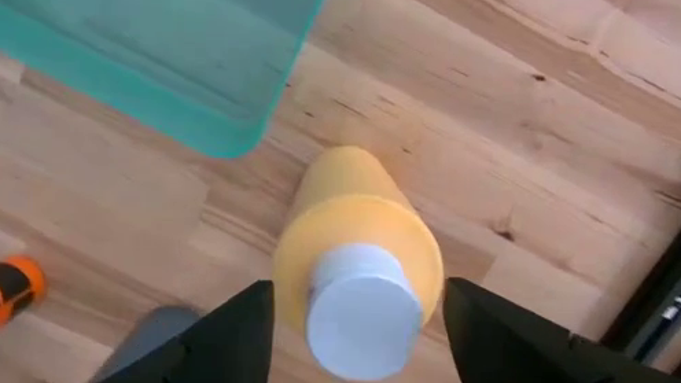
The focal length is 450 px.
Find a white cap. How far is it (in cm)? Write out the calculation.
Pixel: (365, 309)
Endpoints: (356, 379), (373, 245)
Apparent size = sqrt((373 - 356)^2 + (379 - 245)^2) = 135 px
Physical size: about 3.0 cm
Distance = focal length * physical size / apparent size = 450 * 3.0 / 135 = 10.0 cm
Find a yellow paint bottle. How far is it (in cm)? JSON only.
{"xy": [357, 260], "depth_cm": 10.1}
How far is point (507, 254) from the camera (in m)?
0.263
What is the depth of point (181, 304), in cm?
27.4
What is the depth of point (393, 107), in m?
0.242
